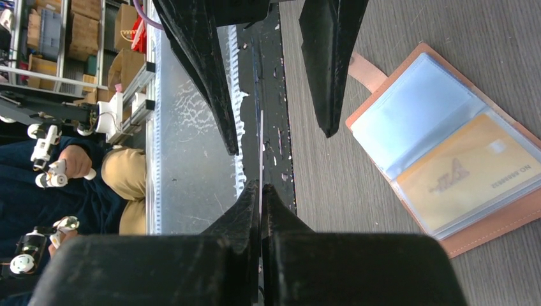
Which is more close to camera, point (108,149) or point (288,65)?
point (288,65)

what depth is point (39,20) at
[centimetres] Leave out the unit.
297.0

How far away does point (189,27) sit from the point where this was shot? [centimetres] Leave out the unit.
10.8

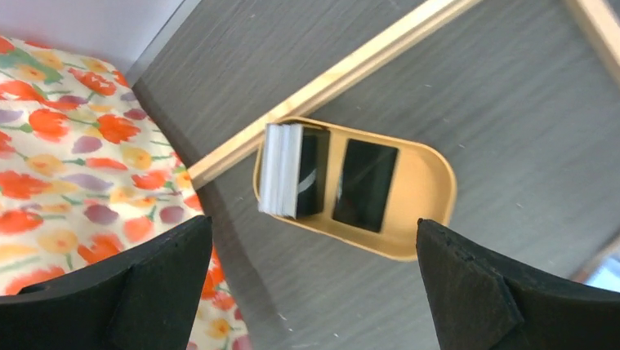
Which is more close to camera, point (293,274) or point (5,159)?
point (5,159)

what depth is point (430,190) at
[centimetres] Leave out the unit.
32.1

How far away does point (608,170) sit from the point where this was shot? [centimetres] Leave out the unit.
26.8

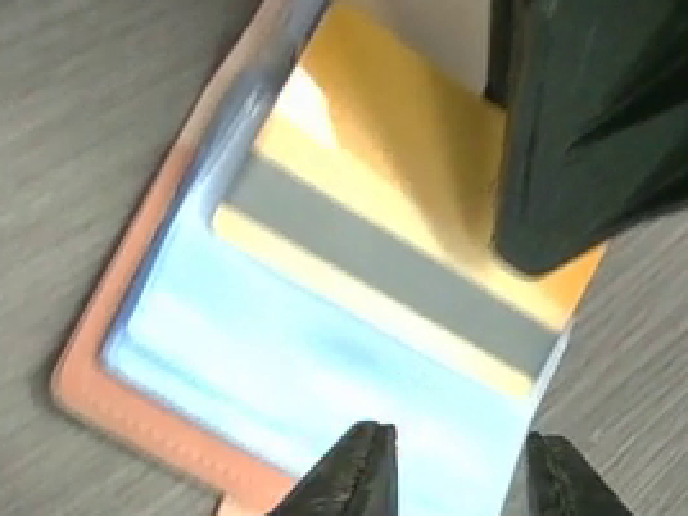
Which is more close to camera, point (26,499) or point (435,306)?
point (26,499)

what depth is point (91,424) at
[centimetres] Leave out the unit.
21.4

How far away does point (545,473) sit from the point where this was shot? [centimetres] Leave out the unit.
12.1

